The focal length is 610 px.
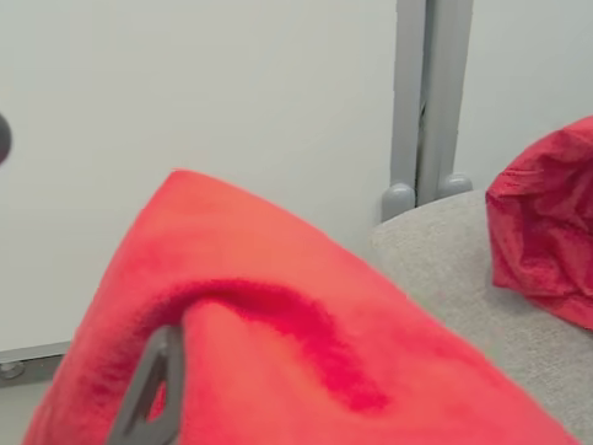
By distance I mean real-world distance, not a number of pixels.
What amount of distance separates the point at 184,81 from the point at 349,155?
0.701ft

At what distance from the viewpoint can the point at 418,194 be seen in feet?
2.626

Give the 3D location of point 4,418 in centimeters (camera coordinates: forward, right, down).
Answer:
(75.2, -39.8, 26.8)

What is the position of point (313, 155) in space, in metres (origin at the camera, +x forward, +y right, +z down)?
(0.743, 0.018, -0.077)

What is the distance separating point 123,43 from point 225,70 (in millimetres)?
113

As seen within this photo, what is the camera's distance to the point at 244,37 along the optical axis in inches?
26.22

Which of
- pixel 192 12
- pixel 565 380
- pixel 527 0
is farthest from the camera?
pixel 527 0

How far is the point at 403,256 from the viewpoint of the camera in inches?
17.65

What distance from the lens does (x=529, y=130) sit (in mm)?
790

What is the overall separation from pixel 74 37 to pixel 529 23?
0.486 meters

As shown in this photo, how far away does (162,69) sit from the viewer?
65.8cm

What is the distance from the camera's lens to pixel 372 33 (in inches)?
27.54

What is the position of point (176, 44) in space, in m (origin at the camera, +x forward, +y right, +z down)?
(0.651, -0.128, -0.188)

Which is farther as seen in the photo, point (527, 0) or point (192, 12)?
point (527, 0)

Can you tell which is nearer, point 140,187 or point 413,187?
point 140,187

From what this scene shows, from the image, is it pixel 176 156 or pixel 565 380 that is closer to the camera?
pixel 565 380

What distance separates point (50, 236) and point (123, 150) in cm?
14.3

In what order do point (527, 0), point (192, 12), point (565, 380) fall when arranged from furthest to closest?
point (527, 0) → point (192, 12) → point (565, 380)

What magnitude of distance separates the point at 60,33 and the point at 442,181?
1.562 ft

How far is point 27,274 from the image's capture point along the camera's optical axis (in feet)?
2.360

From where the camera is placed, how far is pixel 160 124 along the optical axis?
2.240 feet

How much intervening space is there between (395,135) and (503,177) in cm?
42.8

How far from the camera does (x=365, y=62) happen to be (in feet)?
2.330
